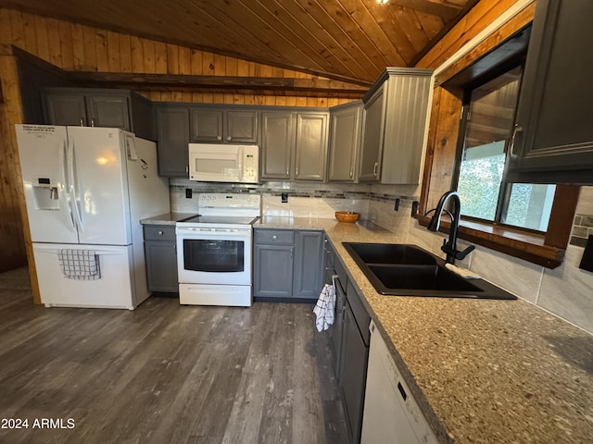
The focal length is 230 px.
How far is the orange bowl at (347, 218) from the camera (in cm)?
270.7
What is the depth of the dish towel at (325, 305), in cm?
166.5
